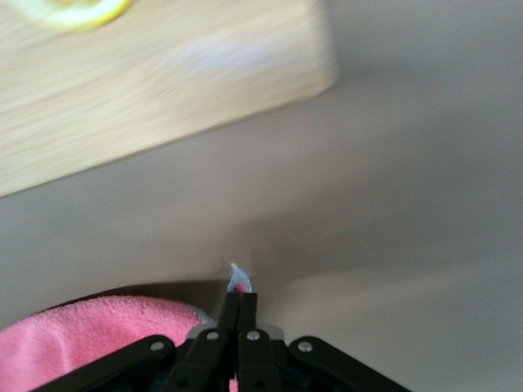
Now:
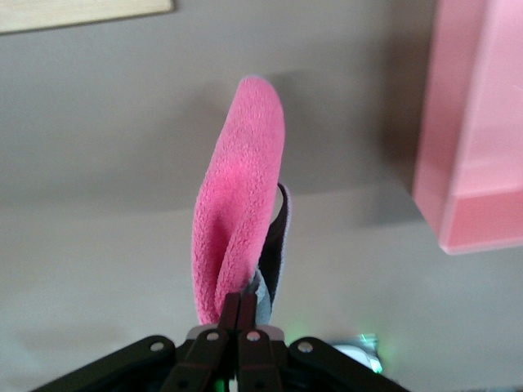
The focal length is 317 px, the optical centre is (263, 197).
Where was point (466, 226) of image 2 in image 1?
out of view
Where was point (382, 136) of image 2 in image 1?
out of view
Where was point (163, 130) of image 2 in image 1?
[298, 312]
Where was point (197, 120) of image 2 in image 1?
[366, 285]
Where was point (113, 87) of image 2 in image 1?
[202, 255]
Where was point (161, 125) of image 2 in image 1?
[296, 304]
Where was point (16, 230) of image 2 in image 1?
out of view
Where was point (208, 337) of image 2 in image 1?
on the gripper
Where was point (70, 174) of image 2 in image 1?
out of view
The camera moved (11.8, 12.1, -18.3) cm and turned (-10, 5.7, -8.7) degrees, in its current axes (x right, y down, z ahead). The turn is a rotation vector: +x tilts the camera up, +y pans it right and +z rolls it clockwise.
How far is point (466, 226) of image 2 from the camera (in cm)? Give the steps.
In image 1: out of view, so can't triangulate
Depth ≈ 41.6 cm
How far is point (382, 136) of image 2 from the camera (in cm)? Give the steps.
In image 1: out of view, so can't triangulate
Depth ≈ 41.3 cm
